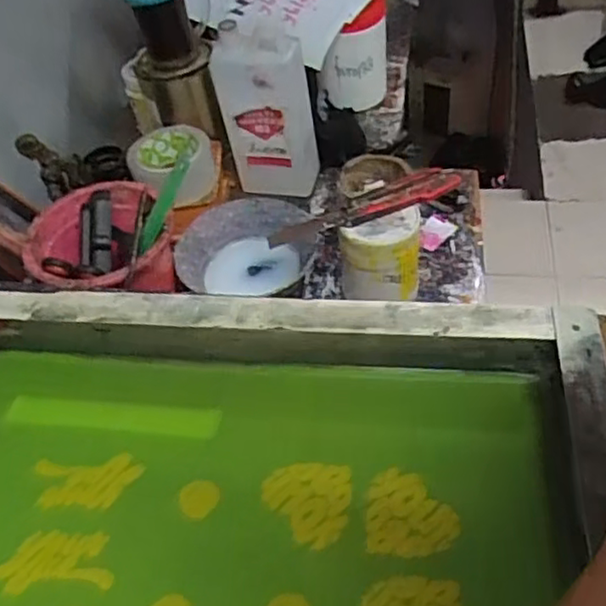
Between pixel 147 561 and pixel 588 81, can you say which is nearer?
pixel 147 561

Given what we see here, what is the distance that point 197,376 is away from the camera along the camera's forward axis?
511 mm

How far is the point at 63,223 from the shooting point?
0.721 meters

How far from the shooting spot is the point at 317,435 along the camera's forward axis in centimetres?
46.7

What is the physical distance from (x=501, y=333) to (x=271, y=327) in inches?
6.42

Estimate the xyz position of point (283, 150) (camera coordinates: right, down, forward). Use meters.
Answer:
(-0.025, -0.188, 0.826)

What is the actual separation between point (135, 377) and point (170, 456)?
76 millimetres

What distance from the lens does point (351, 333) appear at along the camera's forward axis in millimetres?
481

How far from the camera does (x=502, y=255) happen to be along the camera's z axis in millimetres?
1799

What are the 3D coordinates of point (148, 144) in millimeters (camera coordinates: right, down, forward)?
(-192, -197, 837)

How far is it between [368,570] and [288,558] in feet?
0.165

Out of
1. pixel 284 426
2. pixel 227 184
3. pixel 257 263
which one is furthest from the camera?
pixel 227 184

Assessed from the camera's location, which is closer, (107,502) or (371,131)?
(107,502)

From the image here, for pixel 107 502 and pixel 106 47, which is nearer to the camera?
pixel 107 502

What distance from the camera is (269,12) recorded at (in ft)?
2.965

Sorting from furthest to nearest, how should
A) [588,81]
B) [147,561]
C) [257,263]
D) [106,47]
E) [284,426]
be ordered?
[588,81], [106,47], [257,263], [284,426], [147,561]

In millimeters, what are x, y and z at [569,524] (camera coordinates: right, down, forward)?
(176, 146, 438)

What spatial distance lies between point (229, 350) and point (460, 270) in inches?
13.92

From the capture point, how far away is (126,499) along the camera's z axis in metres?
0.449

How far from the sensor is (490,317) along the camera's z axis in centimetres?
47.0

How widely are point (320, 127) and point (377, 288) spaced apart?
30.8 cm

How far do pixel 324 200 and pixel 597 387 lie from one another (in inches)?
20.19

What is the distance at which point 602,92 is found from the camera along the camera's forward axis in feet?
6.987
